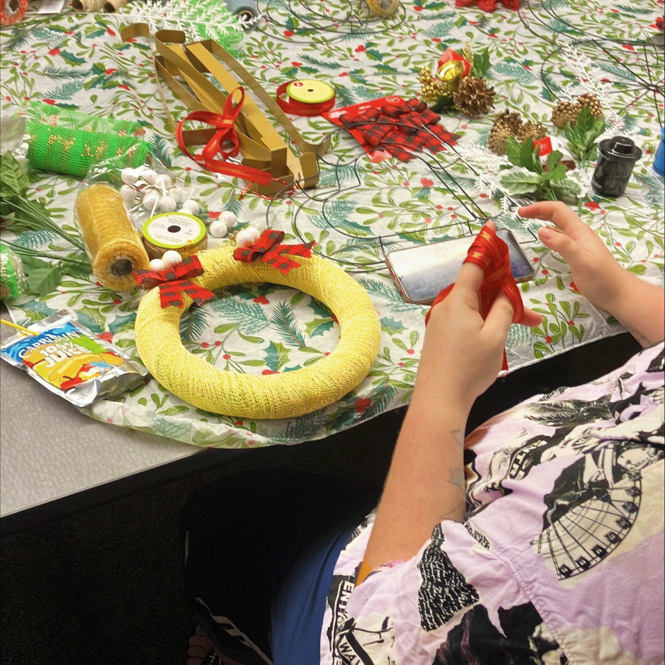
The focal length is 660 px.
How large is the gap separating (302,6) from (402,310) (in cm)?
116

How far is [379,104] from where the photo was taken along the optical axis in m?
1.44

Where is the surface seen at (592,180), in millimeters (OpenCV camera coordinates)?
(500, -293, 1265)

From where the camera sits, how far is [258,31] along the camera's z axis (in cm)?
170

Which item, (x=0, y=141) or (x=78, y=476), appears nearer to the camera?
(x=78, y=476)

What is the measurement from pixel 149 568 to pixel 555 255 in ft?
3.31

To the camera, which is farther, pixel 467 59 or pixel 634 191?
pixel 467 59

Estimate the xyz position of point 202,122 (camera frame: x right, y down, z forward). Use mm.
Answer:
(-274, -445, 1393)

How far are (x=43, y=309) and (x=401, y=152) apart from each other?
2.48 ft

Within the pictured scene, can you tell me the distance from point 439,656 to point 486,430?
25cm

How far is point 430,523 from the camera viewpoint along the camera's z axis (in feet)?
2.15

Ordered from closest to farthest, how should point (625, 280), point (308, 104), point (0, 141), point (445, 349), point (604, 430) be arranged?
point (604, 430), point (445, 349), point (625, 280), point (0, 141), point (308, 104)

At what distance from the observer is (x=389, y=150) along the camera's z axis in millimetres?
1346

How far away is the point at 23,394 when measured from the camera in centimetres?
84

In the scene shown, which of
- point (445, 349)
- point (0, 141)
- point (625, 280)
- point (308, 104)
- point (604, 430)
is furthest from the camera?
point (308, 104)

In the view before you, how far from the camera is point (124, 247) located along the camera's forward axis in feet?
3.08

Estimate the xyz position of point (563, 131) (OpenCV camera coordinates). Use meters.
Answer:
(0.49, -0.43, 1.41)

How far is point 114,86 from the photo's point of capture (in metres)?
1.44

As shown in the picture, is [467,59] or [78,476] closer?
[78,476]

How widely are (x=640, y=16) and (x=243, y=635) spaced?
1940 mm

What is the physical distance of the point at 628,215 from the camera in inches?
47.7

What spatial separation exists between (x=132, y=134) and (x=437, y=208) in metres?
0.60

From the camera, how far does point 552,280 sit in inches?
42.2
